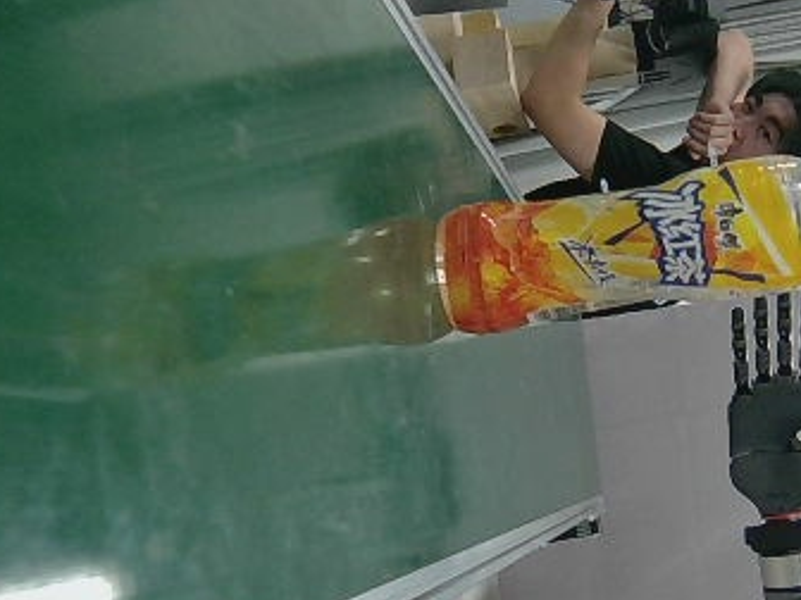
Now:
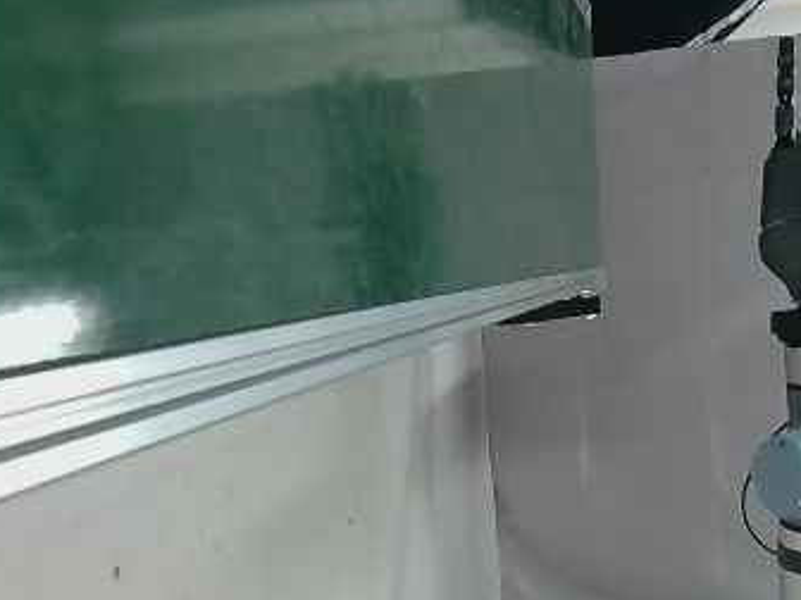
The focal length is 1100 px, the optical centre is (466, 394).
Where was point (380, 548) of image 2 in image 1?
out of view
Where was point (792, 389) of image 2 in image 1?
[768, 592]
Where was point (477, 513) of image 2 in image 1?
out of view
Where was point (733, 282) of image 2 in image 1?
[710, 503]
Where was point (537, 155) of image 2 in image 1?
[555, 417]
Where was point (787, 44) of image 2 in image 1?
[738, 313]
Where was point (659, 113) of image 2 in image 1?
[638, 363]
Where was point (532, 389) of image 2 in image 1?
out of view
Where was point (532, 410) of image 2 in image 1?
out of view
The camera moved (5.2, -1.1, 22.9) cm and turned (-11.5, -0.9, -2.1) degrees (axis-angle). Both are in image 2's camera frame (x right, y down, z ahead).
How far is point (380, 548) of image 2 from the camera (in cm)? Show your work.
Same point in image 1: out of view, so can't triangulate
Estimated depth: about 102.0 cm
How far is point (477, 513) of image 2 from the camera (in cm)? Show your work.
Same point in image 1: out of view, so can't triangulate
Estimated depth: about 145.2 cm
